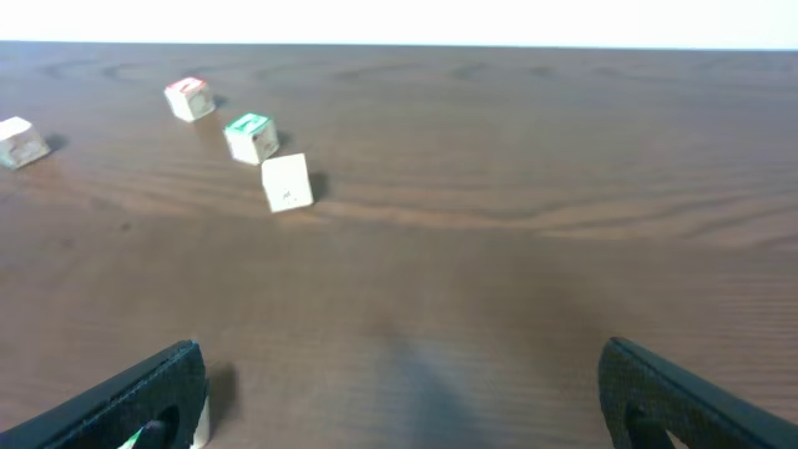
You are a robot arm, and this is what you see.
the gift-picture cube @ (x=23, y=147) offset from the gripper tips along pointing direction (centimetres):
27.5
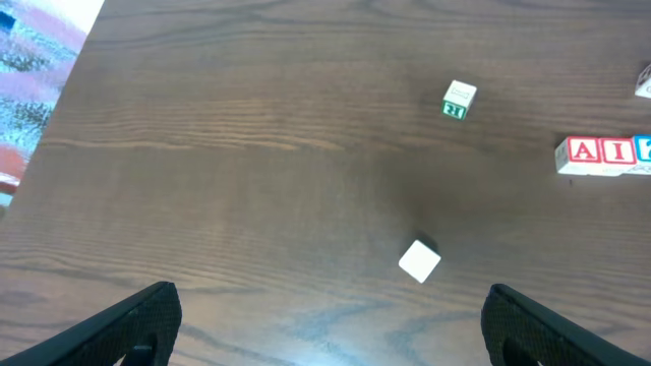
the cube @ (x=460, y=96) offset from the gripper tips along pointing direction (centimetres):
32.1
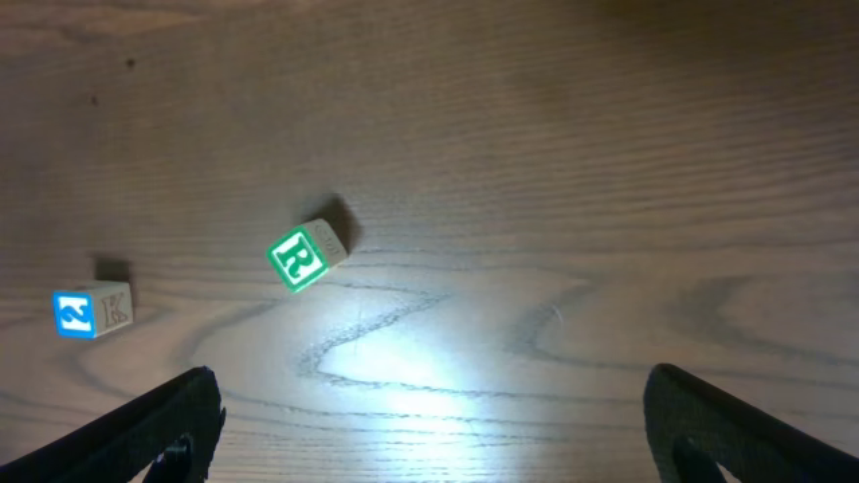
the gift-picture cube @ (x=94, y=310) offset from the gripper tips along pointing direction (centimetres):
15.8
